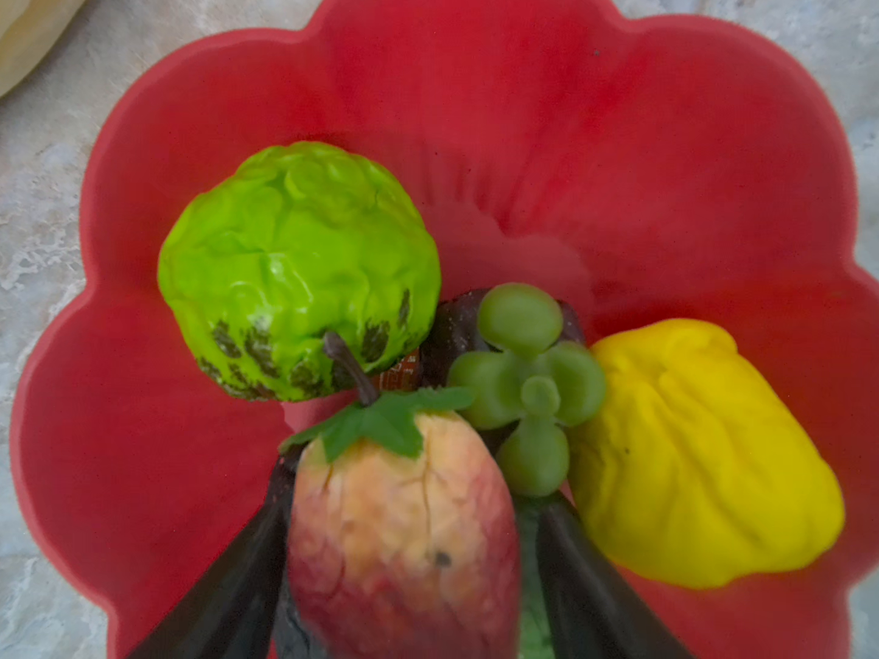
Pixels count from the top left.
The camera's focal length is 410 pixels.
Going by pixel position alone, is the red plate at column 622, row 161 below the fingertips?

No.

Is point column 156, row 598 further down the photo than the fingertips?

Yes.

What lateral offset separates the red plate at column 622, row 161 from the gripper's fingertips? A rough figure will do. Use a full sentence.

I need to move sideways to line up with the red plate, and the move is 0.07m right.

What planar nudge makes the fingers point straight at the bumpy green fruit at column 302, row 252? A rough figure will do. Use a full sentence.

For the TCP to aim directly at the bumpy green fruit at column 302, row 252, the required in-plane correction is 0.03m left and 0.06m up.

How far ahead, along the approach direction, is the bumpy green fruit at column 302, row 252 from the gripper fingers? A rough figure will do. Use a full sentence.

The approach depth from the fingertips to the bumpy green fruit at column 302, row 252 is about 0.02m.

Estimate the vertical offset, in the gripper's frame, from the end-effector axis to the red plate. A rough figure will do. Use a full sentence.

In the eye-in-hand camera, the up/down gap between the gripper's aim and the red plate is 0.06m up.

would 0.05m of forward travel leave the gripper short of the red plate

Yes

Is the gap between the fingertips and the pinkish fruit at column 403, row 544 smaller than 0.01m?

No

